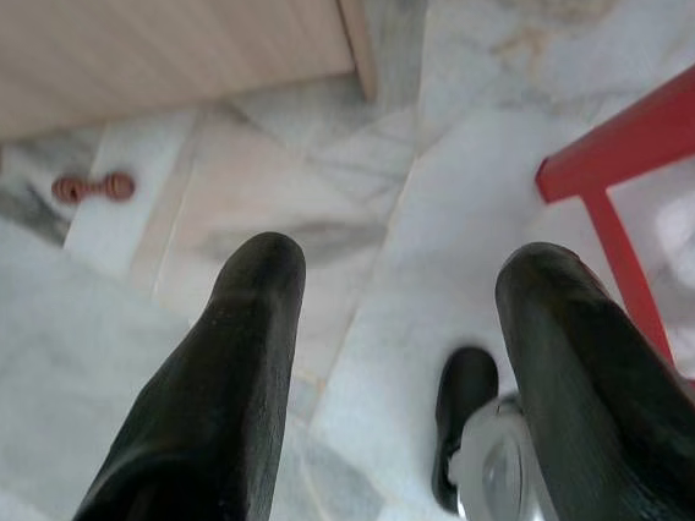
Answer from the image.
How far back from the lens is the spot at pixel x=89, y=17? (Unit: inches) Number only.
16.9
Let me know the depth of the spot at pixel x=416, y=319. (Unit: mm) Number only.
644
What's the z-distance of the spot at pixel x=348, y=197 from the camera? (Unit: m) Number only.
0.671
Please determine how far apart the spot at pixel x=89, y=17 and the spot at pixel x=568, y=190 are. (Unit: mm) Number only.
516
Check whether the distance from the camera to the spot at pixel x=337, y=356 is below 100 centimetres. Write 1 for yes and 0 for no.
1
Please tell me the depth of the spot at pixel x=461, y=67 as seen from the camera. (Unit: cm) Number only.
66.4
